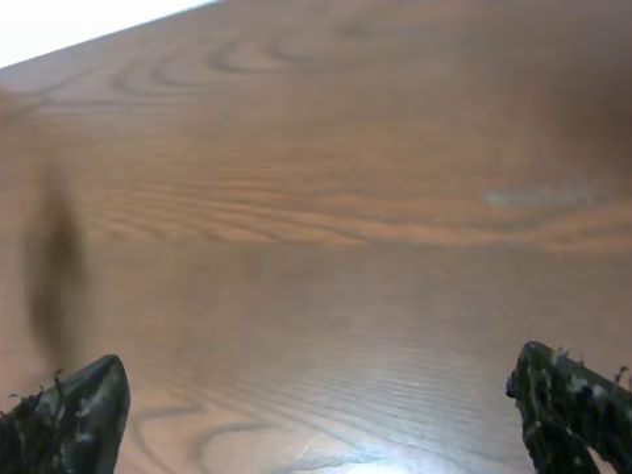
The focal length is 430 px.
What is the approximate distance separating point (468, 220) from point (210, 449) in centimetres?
33.9

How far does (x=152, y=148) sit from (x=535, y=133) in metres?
0.47

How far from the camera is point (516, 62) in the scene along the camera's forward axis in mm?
389

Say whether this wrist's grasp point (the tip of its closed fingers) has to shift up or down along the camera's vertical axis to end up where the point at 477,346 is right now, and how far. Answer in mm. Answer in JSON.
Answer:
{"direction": "down", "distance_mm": 54}

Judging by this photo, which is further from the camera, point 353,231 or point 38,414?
point 353,231

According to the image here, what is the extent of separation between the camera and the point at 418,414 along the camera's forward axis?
13.95 inches

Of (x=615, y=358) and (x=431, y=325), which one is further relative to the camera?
(x=431, y=325)

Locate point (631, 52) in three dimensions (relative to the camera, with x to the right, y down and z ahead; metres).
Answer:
(0.258, -0.151, 0.349)

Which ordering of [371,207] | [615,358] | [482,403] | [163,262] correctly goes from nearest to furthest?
1. [615,358]
2. [482,403]
3. [371,207]
4. [163,262]

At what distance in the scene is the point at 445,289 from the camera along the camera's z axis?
0.37 meters

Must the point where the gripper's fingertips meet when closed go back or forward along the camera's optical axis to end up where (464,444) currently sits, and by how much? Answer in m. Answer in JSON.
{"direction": "forward", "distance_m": 0.240}

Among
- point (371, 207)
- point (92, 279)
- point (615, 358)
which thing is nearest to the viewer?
point (615, 358)

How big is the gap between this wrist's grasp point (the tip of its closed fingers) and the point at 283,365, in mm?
338

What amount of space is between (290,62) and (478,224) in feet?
0.97

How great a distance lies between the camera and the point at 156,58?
24.81 inches

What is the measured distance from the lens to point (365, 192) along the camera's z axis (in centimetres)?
42.5

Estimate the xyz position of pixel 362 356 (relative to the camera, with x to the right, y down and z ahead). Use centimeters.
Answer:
(4.2, 10.7, 38.7)

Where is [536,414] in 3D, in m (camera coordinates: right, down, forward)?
(0.044, 0.036, 0.086)

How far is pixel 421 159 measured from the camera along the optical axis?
0.41 m

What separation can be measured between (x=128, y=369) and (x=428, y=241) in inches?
15.01

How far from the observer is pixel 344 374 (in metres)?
0.39

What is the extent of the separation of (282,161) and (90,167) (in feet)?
1.14

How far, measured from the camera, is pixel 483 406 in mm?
335

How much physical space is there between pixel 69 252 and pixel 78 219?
0.164 ft

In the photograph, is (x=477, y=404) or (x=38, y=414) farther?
(x=477, y=404)

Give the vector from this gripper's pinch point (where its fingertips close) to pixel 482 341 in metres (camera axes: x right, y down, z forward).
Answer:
(0.136, 0.050, 0.252)

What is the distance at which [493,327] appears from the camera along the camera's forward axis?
346 millimetres
